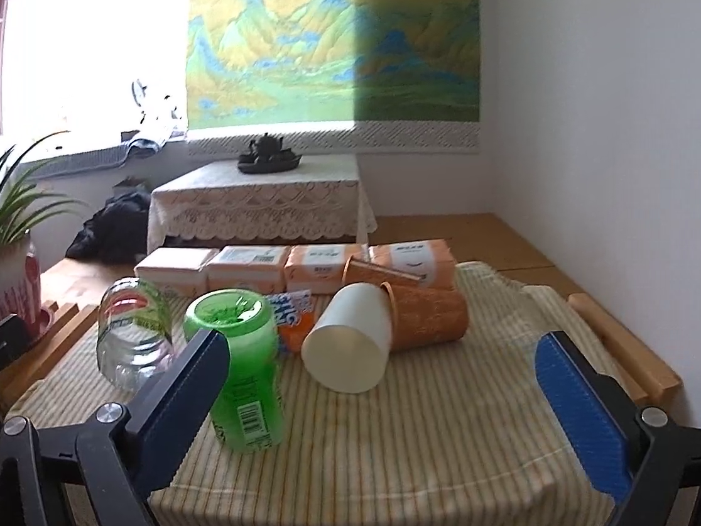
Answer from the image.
### Would moving the green plastic bottle at (x=247, y=420) a bit to the left, as the camera sees it, bring it sideways closer to the orange paper cup at (x=426, y=315)?
no

### Reading the objects left to right like words in a sentence, does the orange paper cup at (x=426, y=315) come after or before the green plastic bottle at (x=247, y=420)?
after

